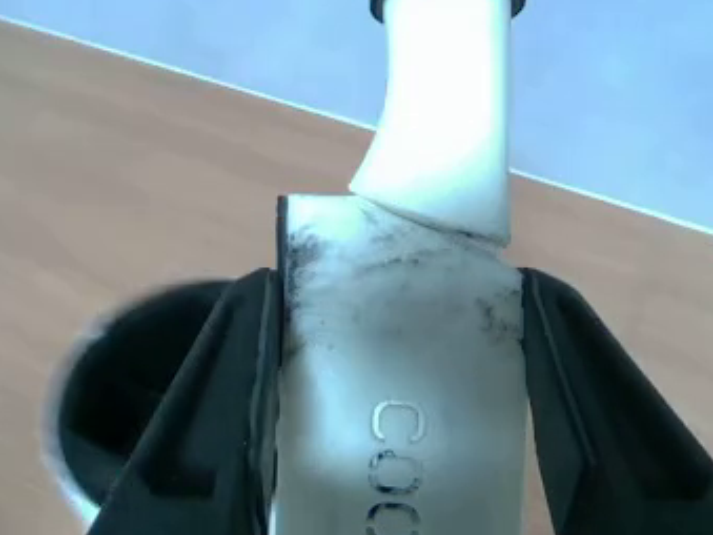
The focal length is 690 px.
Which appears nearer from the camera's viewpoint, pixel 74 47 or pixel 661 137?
pixel 661 137

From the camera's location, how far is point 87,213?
769 millimetres

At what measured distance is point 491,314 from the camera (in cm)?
12.2

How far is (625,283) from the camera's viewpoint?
2.138ft

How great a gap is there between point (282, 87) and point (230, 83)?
0.083m

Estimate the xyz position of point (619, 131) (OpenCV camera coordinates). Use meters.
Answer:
(0.245, -0.126, 0.649)

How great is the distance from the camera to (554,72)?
2.120 feet

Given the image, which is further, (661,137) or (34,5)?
(34,5)

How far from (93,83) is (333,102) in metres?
0.343

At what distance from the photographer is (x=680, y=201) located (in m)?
0.660

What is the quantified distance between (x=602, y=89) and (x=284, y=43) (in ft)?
1.157

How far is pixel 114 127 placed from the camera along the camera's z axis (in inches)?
34.33

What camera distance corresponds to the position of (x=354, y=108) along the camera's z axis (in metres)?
0.795

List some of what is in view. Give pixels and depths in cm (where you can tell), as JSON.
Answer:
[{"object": "knife", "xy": [402, 437]}, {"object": "holder", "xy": [110, 386], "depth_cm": 33.8}]

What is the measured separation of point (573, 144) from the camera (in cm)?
68.1

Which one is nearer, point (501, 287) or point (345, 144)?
point (501, 287)

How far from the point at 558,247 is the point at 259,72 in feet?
1.349

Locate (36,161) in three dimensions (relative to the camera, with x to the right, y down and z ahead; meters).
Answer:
(-0.393, -0.130, 0.847)
